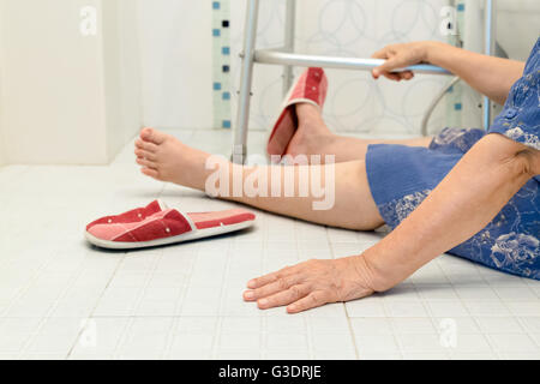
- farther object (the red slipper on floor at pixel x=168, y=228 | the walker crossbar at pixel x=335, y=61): The walker crossbar.
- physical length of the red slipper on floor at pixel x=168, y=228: 1 foot.
